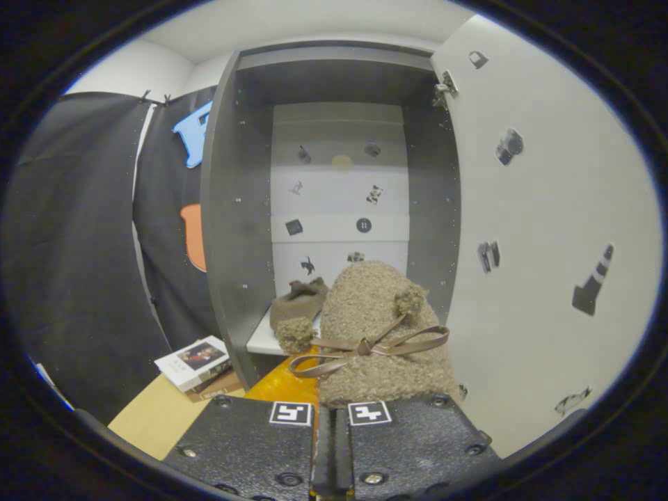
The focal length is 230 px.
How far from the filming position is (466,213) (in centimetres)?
27.9

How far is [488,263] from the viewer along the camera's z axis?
0.759 feet

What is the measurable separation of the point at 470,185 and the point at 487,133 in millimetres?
91

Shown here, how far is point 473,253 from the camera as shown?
26.7cm

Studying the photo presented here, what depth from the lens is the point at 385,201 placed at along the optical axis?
0.57m

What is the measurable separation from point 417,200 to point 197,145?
0.92 metres

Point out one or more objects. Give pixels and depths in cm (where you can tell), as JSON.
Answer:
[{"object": "grey shoe cabinet", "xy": [230, 229], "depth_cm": 33.3}, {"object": "light wooden table", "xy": [154, 417]}, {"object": "fuzzy tan shoe", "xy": [373, 327]}]

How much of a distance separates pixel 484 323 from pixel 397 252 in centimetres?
37.4

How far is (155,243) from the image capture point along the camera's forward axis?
78.3cm

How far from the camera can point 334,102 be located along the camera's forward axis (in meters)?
0.53

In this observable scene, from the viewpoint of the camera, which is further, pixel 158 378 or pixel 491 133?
pixel 158 378

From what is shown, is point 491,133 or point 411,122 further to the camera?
point 411,122

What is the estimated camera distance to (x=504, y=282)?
0.20 meters

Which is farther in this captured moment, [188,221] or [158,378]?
[188,221]

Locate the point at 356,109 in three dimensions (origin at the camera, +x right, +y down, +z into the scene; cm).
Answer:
(6.7, -46.0, 52.8)

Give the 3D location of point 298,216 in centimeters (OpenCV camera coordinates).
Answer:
(-8.9, -10.1, 57.1)

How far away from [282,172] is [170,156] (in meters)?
0.70

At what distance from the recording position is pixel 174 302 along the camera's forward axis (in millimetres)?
821
